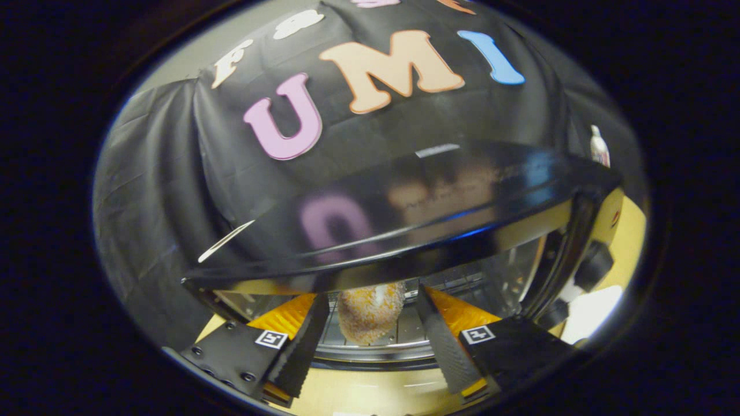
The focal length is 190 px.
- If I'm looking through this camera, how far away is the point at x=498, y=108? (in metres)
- From where the picture was taken, the point at x=498, y=108 is about 0.398 metres away.
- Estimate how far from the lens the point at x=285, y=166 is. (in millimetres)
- The distance from the camera to the point at x=285, y=166 is 565 millimetres.
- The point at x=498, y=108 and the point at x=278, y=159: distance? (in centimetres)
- The Euclidean distance from the point at x=498, y=108 to the point at x=278, y=159 measures 74.6 centimetres.
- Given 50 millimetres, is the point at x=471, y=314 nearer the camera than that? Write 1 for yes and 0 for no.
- 0
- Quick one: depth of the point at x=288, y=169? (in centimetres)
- From the lens, the point at x=288, y=169 is about 56.9 centimetres away.
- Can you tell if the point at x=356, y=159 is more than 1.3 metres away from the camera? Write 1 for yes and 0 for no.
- 0
